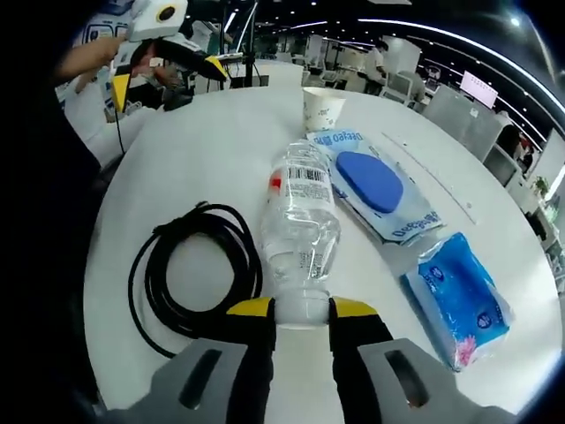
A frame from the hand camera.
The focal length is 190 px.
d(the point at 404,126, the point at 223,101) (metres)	0.534
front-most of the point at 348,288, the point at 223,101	point at 348,288
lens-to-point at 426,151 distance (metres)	0.345
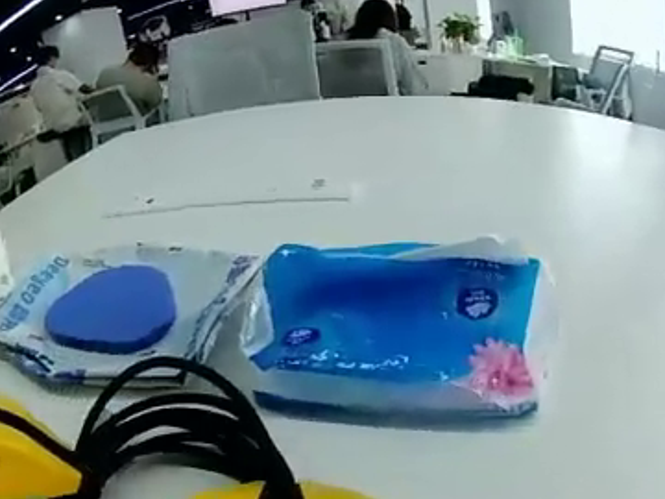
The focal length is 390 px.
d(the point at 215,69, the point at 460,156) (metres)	0.897
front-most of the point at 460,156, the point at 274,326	point at 274,326
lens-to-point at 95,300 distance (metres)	0.240
